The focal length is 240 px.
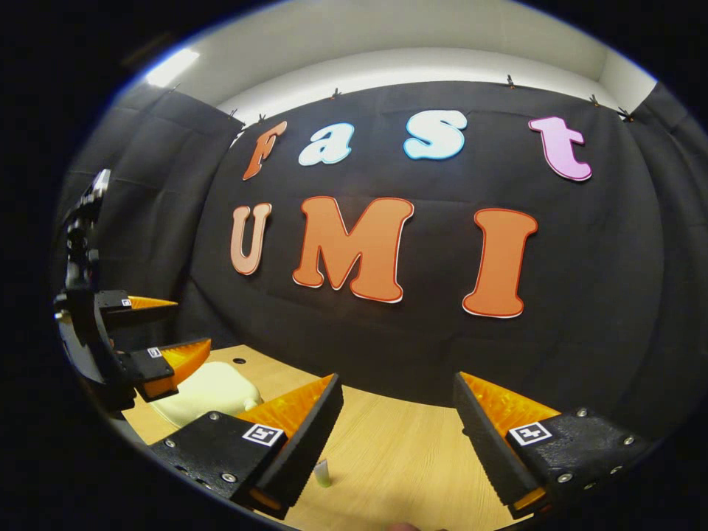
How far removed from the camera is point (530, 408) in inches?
2.70

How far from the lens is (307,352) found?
2.505ft

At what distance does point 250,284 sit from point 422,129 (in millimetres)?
867

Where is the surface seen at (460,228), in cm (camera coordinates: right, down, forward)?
(25.9, -10.7, 53.5)

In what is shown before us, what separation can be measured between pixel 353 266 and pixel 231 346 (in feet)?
2.434

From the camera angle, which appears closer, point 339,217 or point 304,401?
point 304,401

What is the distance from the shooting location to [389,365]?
62.7 centimetres

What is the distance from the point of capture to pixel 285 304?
78.3 centimetres

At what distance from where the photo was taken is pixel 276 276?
0.802 metres

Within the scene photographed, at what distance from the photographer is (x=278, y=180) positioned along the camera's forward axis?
0.854 meters

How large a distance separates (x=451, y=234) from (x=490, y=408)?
20.59 inches

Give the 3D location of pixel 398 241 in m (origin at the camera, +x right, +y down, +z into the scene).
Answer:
(0.114, -0.071, 0.600)

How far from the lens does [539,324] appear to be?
43.4 centimetres

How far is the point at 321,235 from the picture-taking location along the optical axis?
714 mm

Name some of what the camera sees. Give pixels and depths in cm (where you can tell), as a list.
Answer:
- cream suitcase (205, 391)
- worktop (400, 442): 41.8 cm

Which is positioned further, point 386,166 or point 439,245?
point 386,166

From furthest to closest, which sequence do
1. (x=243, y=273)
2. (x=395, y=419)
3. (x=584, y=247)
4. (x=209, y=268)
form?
1. (x=209, y=268)
2. (x=243, y=273)
3. (x=395, y=419)
4. (x=584, y=247)

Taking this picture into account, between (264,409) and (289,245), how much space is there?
0.722 metres
